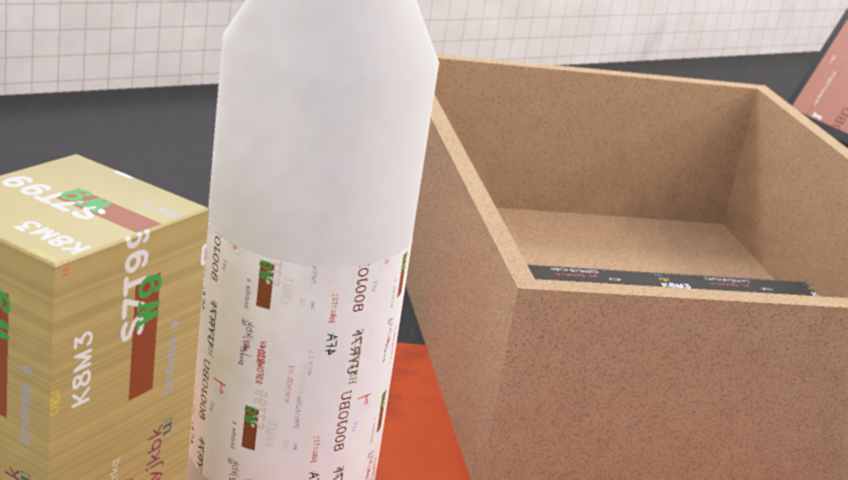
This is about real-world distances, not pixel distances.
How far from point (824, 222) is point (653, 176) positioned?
0.17 m

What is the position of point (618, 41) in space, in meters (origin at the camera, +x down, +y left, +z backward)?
(-0.233, -0.228, -1.506)

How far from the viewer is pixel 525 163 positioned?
3.308 feet

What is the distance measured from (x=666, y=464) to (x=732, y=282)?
205 millimetres

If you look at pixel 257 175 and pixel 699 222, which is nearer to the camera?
pixel 257 175

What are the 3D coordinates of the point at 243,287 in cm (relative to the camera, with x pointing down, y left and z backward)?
(1.9, 7.4, -52.3)

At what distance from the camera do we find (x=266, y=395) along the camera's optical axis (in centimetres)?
53.7

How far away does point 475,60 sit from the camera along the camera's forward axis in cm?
96.9

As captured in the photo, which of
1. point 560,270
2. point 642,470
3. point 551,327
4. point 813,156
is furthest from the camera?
point 813,156

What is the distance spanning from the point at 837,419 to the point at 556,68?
1.317 ft

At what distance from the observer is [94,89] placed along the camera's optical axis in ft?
3.78

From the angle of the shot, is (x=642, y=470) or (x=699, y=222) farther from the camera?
(x=699, y=222)

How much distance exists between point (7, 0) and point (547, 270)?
1.798ft

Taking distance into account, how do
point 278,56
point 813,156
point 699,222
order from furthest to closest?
point 699,222 > point 813,156 > point 278,56

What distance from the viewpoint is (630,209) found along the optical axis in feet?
3.41

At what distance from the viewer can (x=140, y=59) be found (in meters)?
1.17

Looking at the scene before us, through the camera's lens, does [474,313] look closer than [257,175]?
No

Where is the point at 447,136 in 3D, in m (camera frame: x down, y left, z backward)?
(-0.064, -0.015, -0.796)

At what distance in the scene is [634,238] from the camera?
3.289 feet

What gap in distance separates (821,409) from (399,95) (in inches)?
12.17

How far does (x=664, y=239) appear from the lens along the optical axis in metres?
1.01

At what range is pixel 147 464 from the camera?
49.5cm

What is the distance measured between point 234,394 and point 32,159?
19.95 inches
